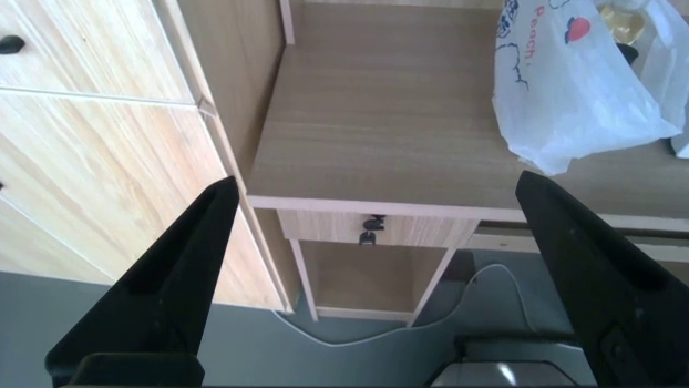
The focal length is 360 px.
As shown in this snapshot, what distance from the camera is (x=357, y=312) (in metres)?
0.986

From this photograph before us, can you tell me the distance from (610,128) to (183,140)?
48.0cm

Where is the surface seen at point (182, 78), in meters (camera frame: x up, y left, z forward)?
(0.116, 0.163, 0.370)

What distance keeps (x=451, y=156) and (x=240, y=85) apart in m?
0.299

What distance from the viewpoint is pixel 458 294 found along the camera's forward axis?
1109 millimetres

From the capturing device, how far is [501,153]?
0.513 meters

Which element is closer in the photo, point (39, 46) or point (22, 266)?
point (39, 46)

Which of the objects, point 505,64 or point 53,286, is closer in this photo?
point 505,64

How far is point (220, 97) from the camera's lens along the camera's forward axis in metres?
0.435

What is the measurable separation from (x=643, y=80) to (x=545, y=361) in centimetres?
83.2

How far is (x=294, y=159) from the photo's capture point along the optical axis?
50.1 centimetres

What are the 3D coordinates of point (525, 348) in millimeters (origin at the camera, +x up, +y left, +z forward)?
(-432, -504, 1023)

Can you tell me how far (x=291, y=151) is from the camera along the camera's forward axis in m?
0.509

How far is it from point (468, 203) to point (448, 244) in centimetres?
13.2

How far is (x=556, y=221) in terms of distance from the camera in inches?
4.25

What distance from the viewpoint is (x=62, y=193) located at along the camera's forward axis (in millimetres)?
596

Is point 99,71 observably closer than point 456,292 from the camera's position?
Yes

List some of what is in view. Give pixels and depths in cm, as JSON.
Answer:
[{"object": "bag", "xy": [574, 95], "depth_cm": 40.1}]
